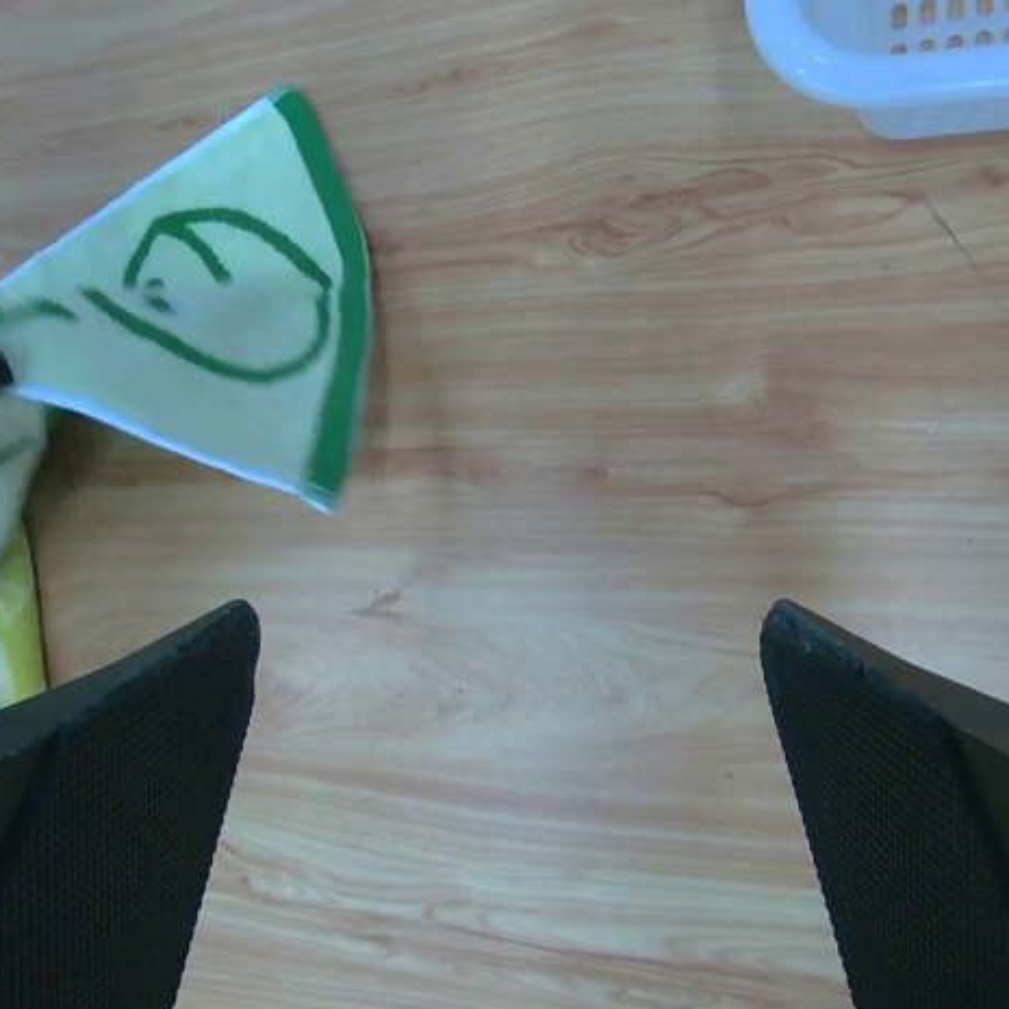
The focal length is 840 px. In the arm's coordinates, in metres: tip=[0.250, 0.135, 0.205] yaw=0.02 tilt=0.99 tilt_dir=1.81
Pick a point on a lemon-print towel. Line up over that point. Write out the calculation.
Lemon-print towel: at (200, 320)
Spot straight below the gripper: (668, 613)
Error right in the picture ~ -0.203 m
Error up in the picture ~ 0.132 m
Picture right, in the arm's axes = (cos(yaw), sin(yaw)) = (cos(0.02), sin(0.02)) = (1.000, 0.020)
Picture up, in the arm's axes = (-sin(yaw), cos(yaw)) = (-0.020, 1.000)
Move = error right * picture right + error up * picture up = -0.203 * (1.000, 0.020) + 0.132 * (-0.020, 1.000) = (-0.206, 0.128) m
New position = tip + move = (0.250, 0.135) + (-0.206, 0.128) = (0.044, 0.263) m
Distance to move = sqrt((-0.206)**2 + 0.128**2) = 0.243 m
Lined up before the move (within 0.02 m)? 0.243 >= 0.02, so no
